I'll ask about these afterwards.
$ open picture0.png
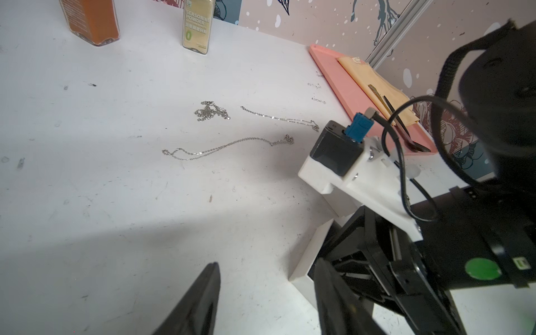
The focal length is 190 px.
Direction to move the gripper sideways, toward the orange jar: left.
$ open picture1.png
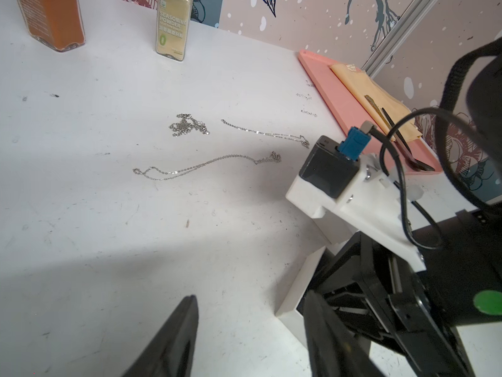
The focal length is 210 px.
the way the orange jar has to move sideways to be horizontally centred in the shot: right.
